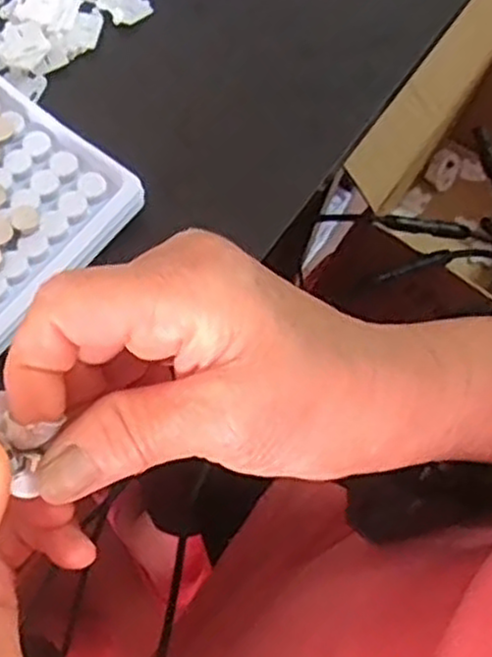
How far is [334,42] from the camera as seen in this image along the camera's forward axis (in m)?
0.35

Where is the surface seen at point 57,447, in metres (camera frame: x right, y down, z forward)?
(-0.056, 0.036, 0.219)

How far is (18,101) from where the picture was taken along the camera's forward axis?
0.31 meters

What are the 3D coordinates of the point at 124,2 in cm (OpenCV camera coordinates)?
(-5.7, -15.3, 34.8)

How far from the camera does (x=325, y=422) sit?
0.712 feet

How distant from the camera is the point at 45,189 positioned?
29.8cm

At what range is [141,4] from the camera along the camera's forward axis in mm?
349

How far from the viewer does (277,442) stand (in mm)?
213

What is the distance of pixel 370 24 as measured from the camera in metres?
0.36

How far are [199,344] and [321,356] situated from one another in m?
0.04

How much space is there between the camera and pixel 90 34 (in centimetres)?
33.8

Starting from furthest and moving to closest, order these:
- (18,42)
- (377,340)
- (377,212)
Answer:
(377,212)
(18,42)
(377,340)

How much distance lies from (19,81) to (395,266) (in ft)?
0.92

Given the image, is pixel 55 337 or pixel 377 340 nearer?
pixel 55 337

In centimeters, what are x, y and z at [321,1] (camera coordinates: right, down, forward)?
(3.5, -15.3, 36.0)

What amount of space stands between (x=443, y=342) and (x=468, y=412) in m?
0.03

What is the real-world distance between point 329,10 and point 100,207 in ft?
0.49

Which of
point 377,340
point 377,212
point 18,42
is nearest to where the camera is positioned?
point 377,340

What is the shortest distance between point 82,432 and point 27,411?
0.02 metres

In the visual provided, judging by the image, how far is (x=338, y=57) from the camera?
353mm

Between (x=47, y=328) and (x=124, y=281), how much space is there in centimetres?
2.6

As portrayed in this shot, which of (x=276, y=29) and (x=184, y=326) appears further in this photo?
(x=276, y=29)
